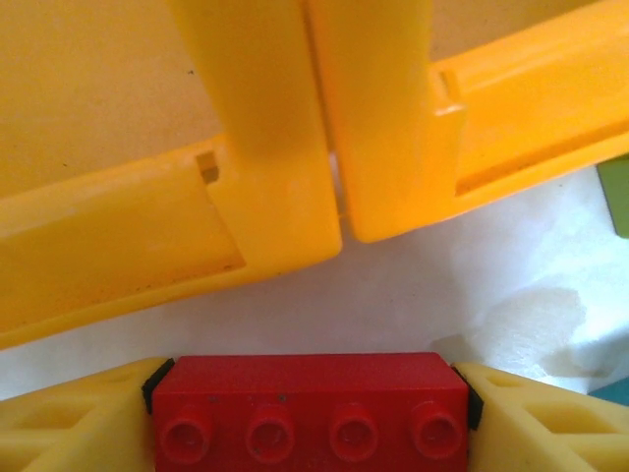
How far off is point column 428, row 375 from whoever took this picture?
[a] 8.0 centimeters
[b] 14.0 centimeters
Answer: a
Can you measure point column 322, row 57 to point column 38, row 322?
[a] 14.1 centimeters
[b] 3.8 centimeters
[c] 5.8 centimeters
[d] 9.1 centimeters
Answer: c
Am I right that point column 38, row 322 is closer to the camera than point column 322, row 57, or not?
[a] Yes
[b] No
Answer: b
